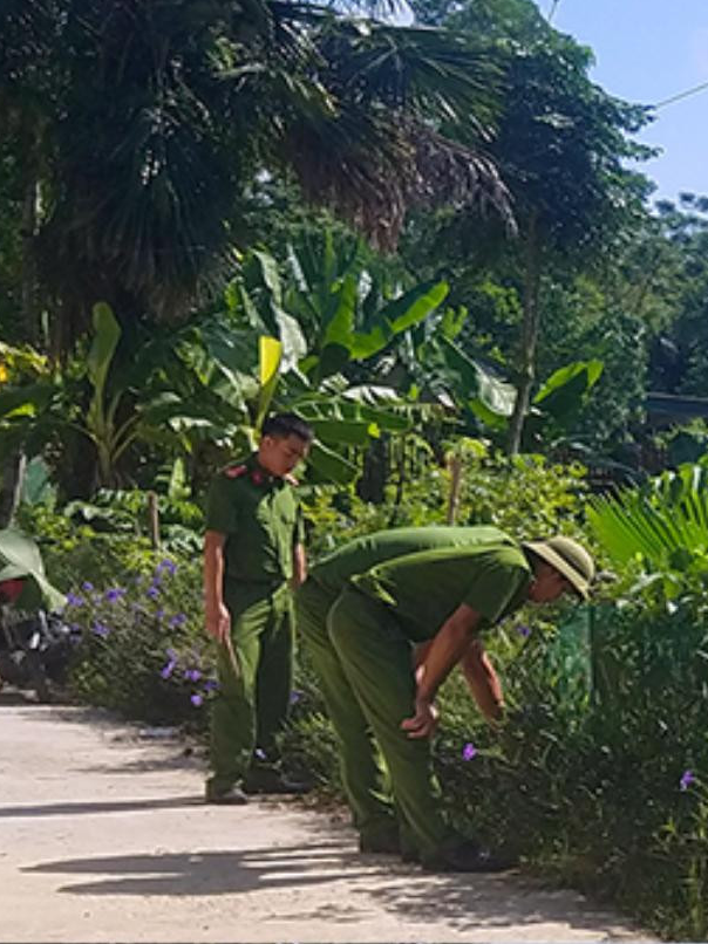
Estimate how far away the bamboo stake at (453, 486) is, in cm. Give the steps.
Edge pixels: (456, 452), (453, 520)
Physical size ~ 33.5 cm
Size in the image = sqrt((456 - 453)**2 + (520 - 452)**2) = 68 px
Focal length ~ 1810 px
Distance from the camera = focal length * physical size / size in the image = 1810 * 33.5 / 68 = 891.7 cm
